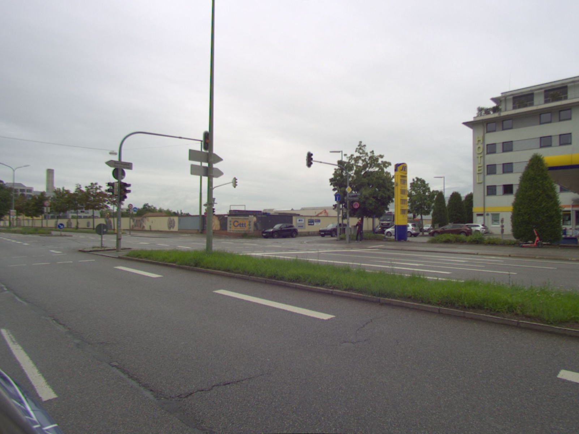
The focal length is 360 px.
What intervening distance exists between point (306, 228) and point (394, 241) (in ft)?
74.0

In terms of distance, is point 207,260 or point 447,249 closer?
point 207,260

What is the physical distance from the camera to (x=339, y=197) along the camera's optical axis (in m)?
29.9

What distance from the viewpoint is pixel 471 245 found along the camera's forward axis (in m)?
21.9

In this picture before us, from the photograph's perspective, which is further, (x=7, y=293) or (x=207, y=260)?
(x=207, y=260)

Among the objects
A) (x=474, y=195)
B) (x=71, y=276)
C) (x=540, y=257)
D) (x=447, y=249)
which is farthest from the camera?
(x=474, y=195)

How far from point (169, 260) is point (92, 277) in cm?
254

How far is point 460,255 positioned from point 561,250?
6.23 metres

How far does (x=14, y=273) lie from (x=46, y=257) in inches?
230

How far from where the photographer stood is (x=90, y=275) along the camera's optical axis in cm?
1021

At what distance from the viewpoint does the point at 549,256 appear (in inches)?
620

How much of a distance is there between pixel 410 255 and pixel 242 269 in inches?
389

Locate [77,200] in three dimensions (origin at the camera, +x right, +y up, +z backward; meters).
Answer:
(-32.30, 2.51, -56.96)

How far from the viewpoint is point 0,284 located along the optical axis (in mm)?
8944

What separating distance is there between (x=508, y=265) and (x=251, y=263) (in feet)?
30.2

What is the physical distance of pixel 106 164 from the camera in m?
16.7

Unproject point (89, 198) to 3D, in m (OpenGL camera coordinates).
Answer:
(-30.06, 2.72, -56.02)

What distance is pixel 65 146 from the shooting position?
35811 millimetres

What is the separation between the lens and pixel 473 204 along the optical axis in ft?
178

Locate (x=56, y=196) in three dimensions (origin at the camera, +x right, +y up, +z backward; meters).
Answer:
(-46.42, 3.91, -74.69)

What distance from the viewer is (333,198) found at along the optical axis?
30281 mm

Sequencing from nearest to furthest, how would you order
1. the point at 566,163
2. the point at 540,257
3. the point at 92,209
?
the point at 540,257
the point at 566,163
the point at 92,209
